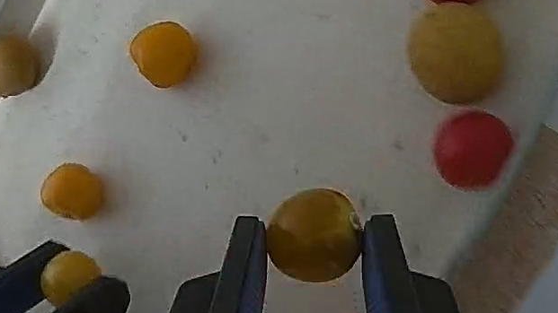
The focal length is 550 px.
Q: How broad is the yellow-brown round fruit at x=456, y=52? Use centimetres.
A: Something like 2.5cm.
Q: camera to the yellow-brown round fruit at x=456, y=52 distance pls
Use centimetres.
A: The yellow-brown round fruit at x=456, y=52 sits about 13.8cm away.
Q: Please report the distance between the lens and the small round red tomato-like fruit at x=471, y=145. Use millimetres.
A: Its depth is about 136mm.
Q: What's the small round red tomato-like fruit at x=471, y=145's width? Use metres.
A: roughly 0.020m
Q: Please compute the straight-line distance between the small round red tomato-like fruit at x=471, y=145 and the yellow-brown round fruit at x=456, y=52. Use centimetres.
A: I get 2.4cm.
